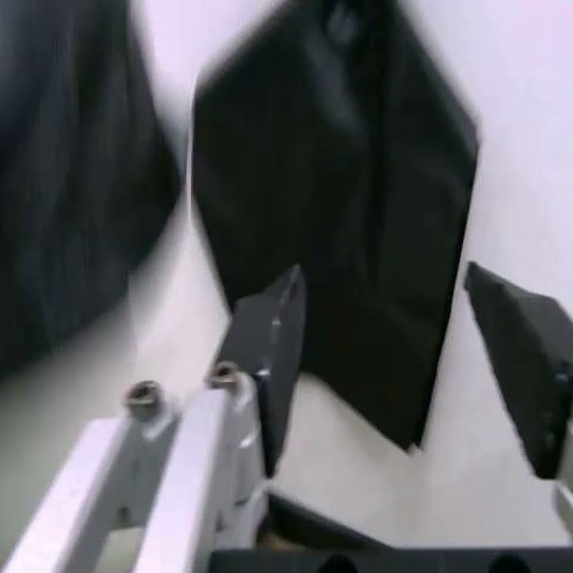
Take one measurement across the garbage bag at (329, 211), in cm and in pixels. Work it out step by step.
Real span ≈ 29.0 cm
Edges: (192, 189), (462, 234)
Span in pixels = √((462 − 192)² + (234 − 189)²) = 274 px
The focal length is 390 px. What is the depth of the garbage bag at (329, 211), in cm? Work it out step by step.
Depth = focal length × real span ÷ span in pixels = 390 × 29.0 ÷ 274 = 41.3 cm
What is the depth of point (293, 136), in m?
0.399
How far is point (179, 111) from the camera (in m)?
0.463
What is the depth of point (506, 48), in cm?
35.6
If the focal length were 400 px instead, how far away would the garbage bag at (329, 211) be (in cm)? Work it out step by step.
Depth = focal length × real span ÷ span in pixels = 400 × 29.0 ÷ 274 = 42.3 cm
